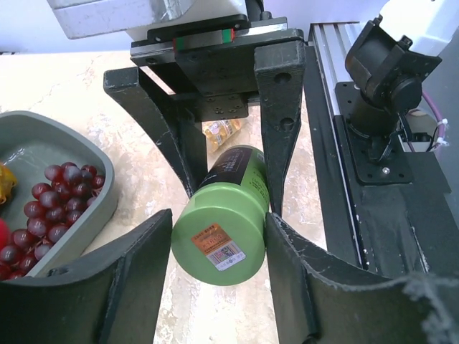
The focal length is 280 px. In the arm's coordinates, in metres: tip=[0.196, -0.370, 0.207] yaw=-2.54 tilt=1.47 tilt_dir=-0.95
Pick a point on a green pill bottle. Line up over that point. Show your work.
Green pill bottle: at (217, 233)
Where the gripper would land: (218, 220)
Offset right in the picture ≈ 0.001 m
Offset up in the picture ≈ -0.009 m
Picture right, in the arm's axes = (cos(yaw), sin(yaw)) = (cos(-2.54), sin(-2.54)) = (-0.824, -0.566)
Picture up, in the arm's axes = (-sin(yaw), cos(yaw)) = (0.566, -0.824)
Move = offset right · picture right + offset up · picture up = 0.001 · (-0.824, -0.566) + (-0.009) · (0.566, -0.824) = (-0.006, 0.007) m
New position = tip + move = (0.196, -0.370) + (-0.006, 0.007) = (0.190, -0.363) m
Length of the move = √((-0.006)² + 0.007²) = 0.009 m
Lined up already (within 0.02 m)? 0.009 < 0.02, so yes
